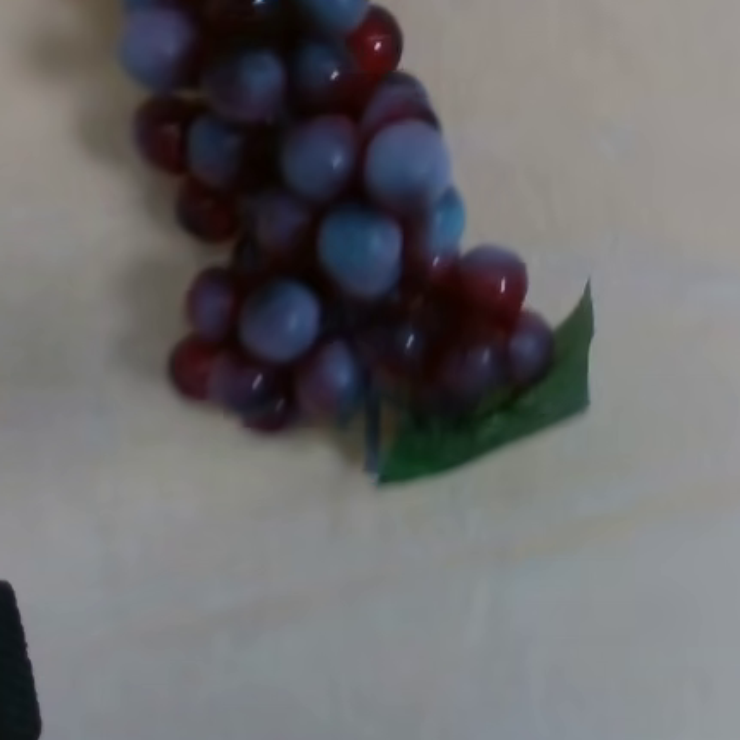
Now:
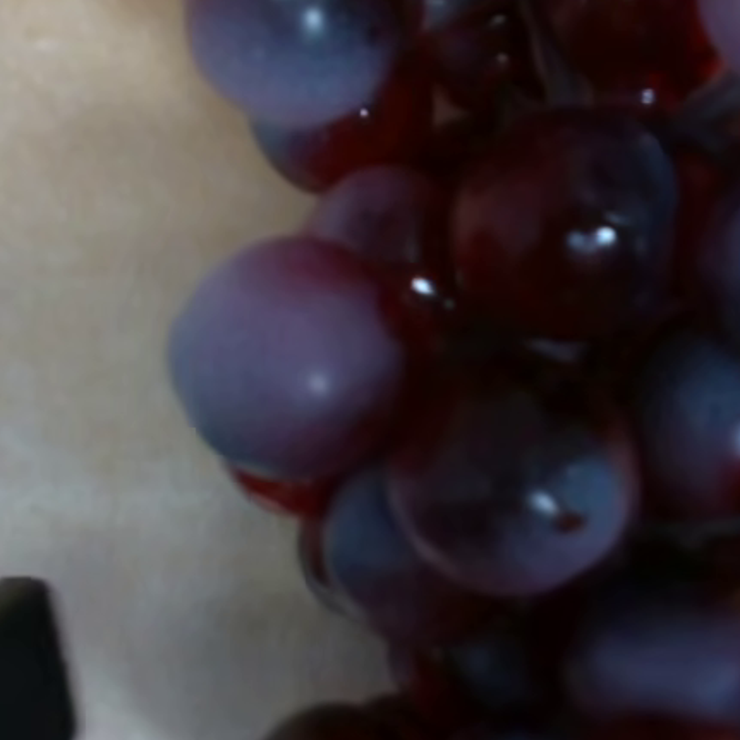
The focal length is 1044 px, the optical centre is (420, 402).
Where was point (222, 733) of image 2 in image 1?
[163, 344]
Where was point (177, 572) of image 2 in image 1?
[131, 256]
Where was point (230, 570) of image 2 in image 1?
[158, 251]
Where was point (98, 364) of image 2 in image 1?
[81, 151]
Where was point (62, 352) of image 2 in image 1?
[63, 147]
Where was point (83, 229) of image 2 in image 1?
[69, 83]
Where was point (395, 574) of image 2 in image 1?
[237, 188]
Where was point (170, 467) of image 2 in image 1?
[122, 200]
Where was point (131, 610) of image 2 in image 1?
[109, 279]
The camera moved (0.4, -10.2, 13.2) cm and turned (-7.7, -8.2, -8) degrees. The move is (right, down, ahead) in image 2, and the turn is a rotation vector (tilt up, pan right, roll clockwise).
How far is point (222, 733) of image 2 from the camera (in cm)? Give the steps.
Same point in image 1: (163, 344)
Lens distortion: small
Corrected for the turn = (163, 344) rotated by (7.7, 8.2, 8) degrees = (334, 180)
Disparity in y = 180 − 733 = -553 px
Pixels from centre = 180 − 402 = -222 px
Depth = (focal length × move down − pixels from centre × move ahead) ÷ disparity = (1044 × (-10.2) − (-222) × 13.2) ÷ (-553) = (-10648.8 − (-2930.4)) ÷ (-553) = -7718.4 ÷ (-553) = 14.0 cm
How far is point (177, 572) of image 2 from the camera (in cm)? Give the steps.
Same point in image 1: (131, 256)
Lens distortion: small
Corrected for the turn = (131, 256) rotated by (7.7, 8.2, 8) degrees = (313, 87)
Disparity in y = 87 − 572 = -485 px
Pixels from centre = 87 − 402 = -315 px
Depth = (focal length × move down − pixels from centre × move ahead) ÷ disparity = (1044 × (-10.2) − (-315) × 13.2) ÷ (-485) = (-10648.8 − (-4158)) ÷ (-485) = -6490.8 ÷ (-485) = 13.4 cm
